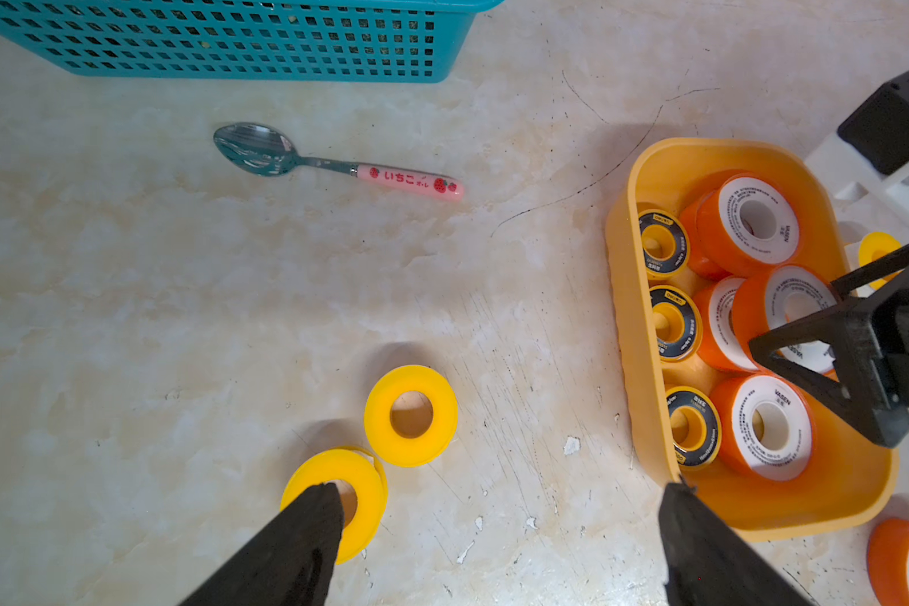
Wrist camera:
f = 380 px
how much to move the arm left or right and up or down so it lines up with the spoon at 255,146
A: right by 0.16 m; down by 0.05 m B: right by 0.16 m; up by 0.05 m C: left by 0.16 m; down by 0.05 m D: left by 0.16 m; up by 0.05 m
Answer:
D: left by 0.16 m; up by 0.05 m
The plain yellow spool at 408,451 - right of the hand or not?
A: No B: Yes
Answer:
A: No
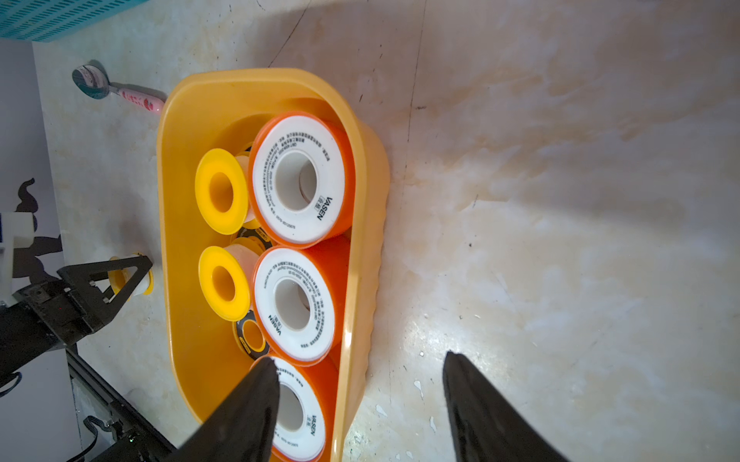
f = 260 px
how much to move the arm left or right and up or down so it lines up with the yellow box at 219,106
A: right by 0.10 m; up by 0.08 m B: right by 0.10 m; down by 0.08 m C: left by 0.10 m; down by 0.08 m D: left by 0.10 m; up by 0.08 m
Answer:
D: left by 0.10 m; up by 0.08 m
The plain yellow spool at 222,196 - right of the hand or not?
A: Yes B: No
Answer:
B: No
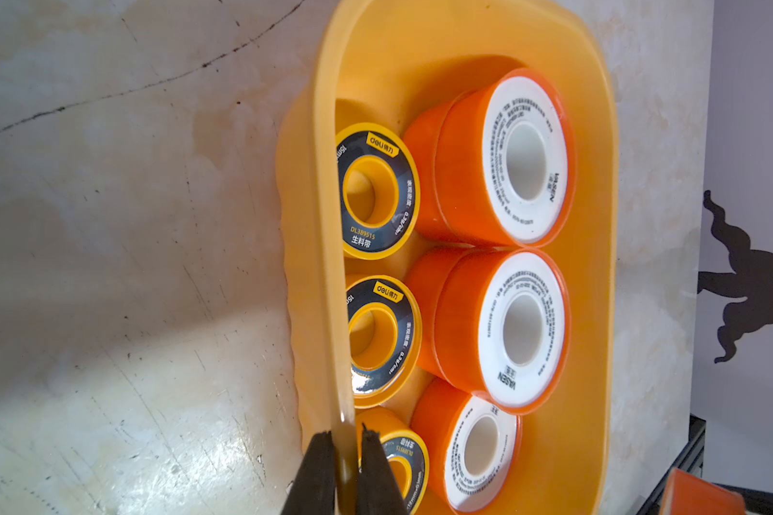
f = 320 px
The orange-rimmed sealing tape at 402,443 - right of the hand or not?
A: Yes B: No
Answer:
A: Yes
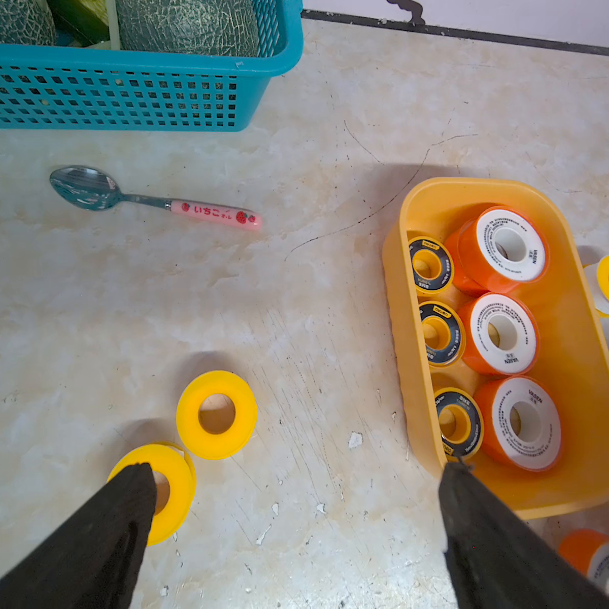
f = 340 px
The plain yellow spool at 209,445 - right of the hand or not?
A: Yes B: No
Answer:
B: No
